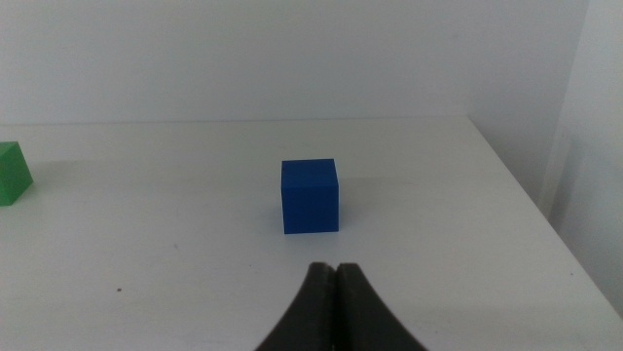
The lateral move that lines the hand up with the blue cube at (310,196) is 0.007 m to the left.
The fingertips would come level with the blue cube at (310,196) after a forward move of 0.254 m.
